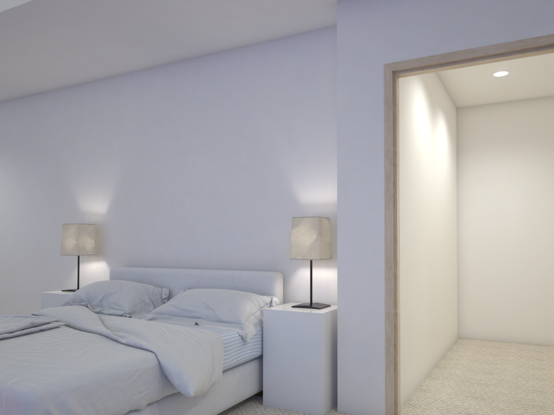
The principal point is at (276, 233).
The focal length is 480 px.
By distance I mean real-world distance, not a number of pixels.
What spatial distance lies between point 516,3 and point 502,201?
9.53 feet

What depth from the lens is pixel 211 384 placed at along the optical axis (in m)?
2.38

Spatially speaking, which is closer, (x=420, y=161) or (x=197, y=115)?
(x=420, y=161)

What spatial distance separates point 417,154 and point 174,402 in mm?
2351

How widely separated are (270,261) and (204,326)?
0.76 meters

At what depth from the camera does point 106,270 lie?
13.9ft

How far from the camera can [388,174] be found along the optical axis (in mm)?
2761

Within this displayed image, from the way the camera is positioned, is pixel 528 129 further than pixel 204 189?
Yes

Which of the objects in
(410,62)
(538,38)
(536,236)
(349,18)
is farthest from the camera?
(536,236)

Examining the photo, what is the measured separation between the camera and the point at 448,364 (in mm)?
4019

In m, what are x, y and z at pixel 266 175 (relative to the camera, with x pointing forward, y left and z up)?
(3.49, 0.07, 0.42)

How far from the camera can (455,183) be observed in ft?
16.8

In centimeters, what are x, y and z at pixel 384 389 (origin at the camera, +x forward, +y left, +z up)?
(275, -62, -90)

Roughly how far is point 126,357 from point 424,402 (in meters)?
1.94

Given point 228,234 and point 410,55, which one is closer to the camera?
point 410,55

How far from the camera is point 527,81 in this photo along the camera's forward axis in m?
4.39

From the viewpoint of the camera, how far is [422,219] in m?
3.59

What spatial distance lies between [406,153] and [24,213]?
3.79 metres

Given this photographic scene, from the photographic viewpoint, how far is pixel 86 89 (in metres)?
4.42

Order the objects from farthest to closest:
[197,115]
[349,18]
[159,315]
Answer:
[197,115], [159,315], [349,18]

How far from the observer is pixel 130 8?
303cm

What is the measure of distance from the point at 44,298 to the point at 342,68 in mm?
3010

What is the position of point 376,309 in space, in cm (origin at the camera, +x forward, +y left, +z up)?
(278, -58, -45)
